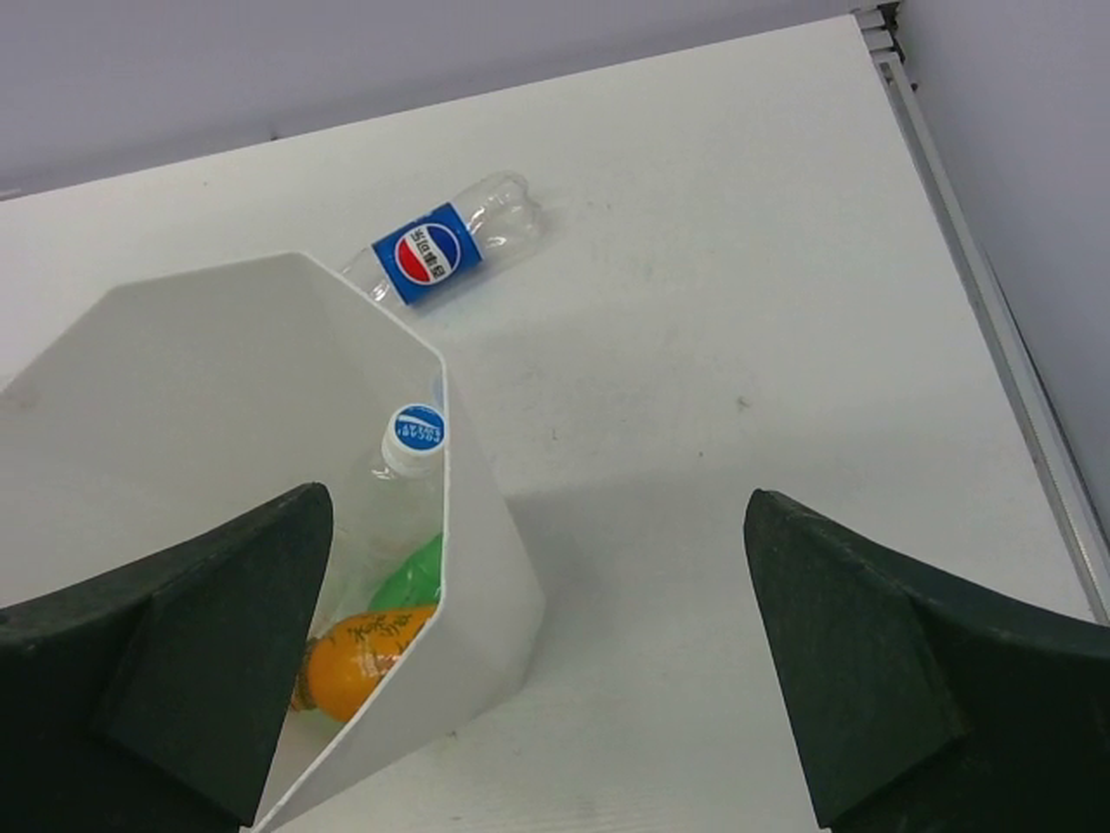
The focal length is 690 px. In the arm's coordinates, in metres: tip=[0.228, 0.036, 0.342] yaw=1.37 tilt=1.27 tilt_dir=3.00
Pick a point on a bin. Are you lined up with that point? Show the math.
Bin: pixel (205, 391)
Spot straight below the gripper: (644, 637)
Offset right in the picture ≈ -0.192 m
Offset up in the picture ≈ 0.098 m
Picture right, in the arm's axes = (cos(yaw), sin(yaw)) = (cos(1.37), sin(1.37)) = (0.199, 0.980)
Picture up, in the arm's axes = (-sin(yaw), cos(yaw)) = (-0.980, 0.199)
Move = offset right × picture right + offset up × picture up = -0.192 × (0.199, 0.980) + 0.098 × (-0.980, 0.199) = (-0.134, -0.169) m
Target = tip + move = (0.228, 0.036) + (-0.134, -0.169) = (0.094, -0.133) m
Distance to move = √((-0.134)² + (-0.169)²) = 0.216 m
Lined up (within 0.02 m)? 0.216 ≥ 0.02, so no
